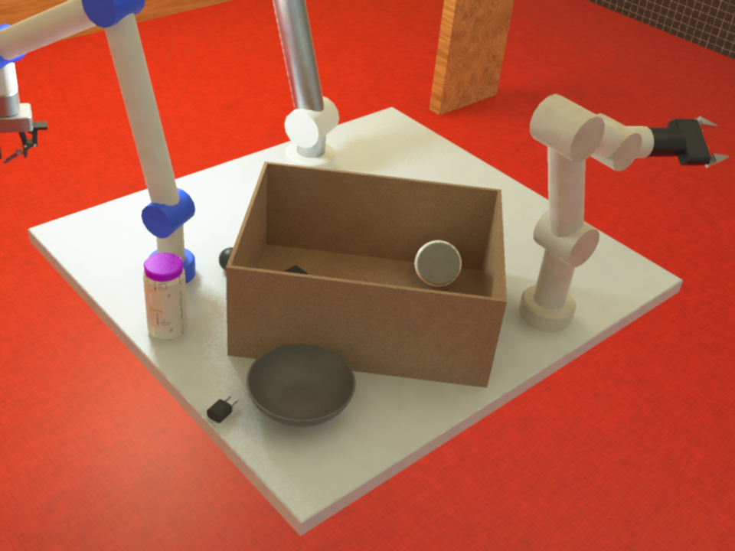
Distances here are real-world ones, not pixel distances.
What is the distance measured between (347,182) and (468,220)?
21.7 centimetres

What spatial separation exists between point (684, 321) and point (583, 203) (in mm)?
1564

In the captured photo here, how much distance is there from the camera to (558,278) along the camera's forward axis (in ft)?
4.732

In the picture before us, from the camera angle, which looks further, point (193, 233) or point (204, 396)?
point (193, 233)

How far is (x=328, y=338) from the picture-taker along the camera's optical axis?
4.402ft

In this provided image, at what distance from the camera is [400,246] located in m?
1.590

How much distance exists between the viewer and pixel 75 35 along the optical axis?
3.997 metres

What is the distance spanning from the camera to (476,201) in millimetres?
1519

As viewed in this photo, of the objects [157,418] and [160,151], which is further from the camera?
[157,418]

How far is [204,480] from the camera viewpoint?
2.129 m

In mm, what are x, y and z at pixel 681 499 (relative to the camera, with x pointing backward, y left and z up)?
(-2203, -766, -547)

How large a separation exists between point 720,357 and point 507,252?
1277 mm

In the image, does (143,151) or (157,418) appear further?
(157,418)

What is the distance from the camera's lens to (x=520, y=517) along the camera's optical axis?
211.9 centimetres

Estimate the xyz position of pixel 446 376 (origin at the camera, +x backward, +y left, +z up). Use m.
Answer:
(-1.367, -0.120, -0.154)

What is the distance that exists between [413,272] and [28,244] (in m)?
1.653

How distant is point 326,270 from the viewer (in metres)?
1.566
